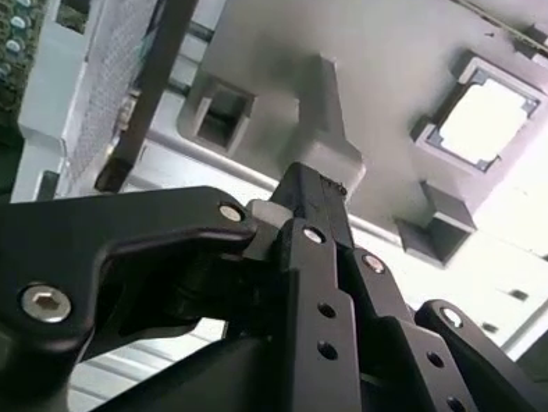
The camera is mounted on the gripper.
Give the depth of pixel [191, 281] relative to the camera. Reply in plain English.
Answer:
Around 0.108 m.
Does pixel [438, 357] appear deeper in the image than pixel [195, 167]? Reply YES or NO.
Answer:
NO
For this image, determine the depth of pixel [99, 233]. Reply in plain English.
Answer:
About 0.090 m from the camera.
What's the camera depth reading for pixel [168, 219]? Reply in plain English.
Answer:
I'd say 0.103 m.
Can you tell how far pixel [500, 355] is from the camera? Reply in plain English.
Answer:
Somewhere near 0.111 m.
